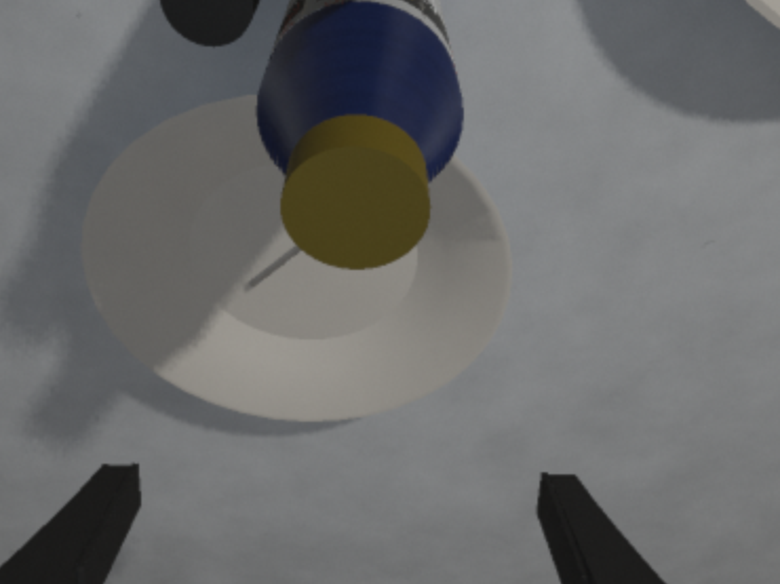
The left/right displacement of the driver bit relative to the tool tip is 4 cm to the left.
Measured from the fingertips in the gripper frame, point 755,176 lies 17 cm to the right, 4 cm up and 15 cm forward.
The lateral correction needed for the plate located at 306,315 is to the left.
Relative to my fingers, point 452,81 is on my right.
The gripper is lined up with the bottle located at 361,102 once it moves 0 cm to the right and 8 cm up.
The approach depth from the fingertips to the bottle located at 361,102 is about 2 cm.
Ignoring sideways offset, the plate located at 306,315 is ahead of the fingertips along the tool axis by 17 cm.
